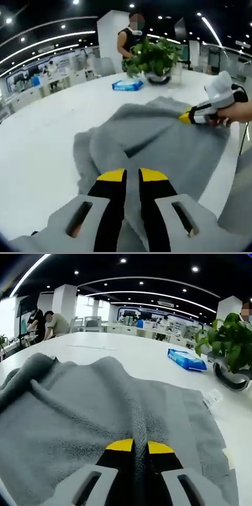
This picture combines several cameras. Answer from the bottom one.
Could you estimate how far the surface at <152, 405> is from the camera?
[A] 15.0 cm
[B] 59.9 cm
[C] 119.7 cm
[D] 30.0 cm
[A]
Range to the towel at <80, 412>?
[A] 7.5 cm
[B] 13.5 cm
[B]
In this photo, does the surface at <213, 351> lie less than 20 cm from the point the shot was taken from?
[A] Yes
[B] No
[B]
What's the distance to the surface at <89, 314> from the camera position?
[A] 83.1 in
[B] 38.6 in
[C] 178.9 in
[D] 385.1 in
[C]
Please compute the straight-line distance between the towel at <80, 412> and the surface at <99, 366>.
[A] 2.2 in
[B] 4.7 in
[B]
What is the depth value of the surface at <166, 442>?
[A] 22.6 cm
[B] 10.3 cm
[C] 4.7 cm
[B]
